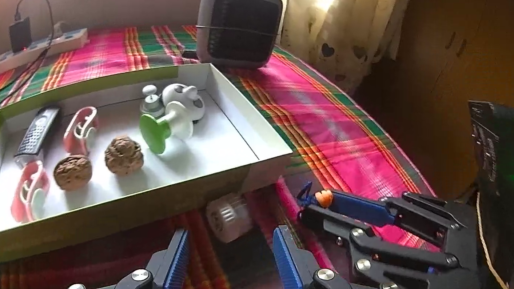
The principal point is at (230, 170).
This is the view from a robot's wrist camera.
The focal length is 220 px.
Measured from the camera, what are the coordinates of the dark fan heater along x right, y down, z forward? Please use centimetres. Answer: (1.1, -20.3, 25.4)
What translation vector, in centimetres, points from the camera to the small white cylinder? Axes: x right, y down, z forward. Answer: (-0.2, 2.4, 12.1)
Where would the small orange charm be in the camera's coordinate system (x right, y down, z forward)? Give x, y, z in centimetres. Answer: (6.8, 1.7, 15.2)
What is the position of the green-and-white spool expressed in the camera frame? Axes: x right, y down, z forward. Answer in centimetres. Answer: (-5.0, -3.5, 15.8)
